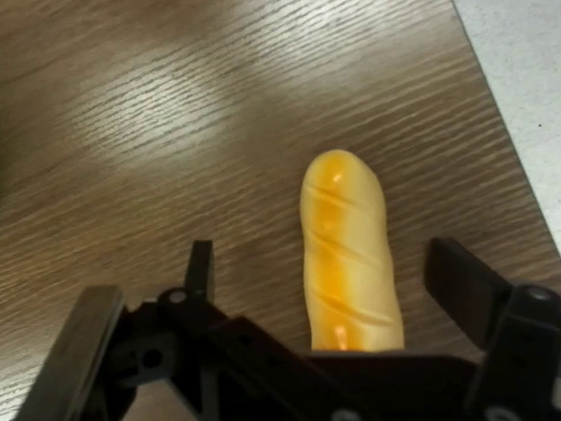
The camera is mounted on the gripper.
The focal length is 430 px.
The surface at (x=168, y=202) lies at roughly 19.0 centimeters from the camera.
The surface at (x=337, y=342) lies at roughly 16.2 centimeters from the camera.
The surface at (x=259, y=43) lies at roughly 17.7 centimeters from the camera.
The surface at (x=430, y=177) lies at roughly 17.3 centimeters from the camera.
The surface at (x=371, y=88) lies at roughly 17.3 centimeters from the camera.
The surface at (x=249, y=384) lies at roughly 8.2 centimeters from the camera.
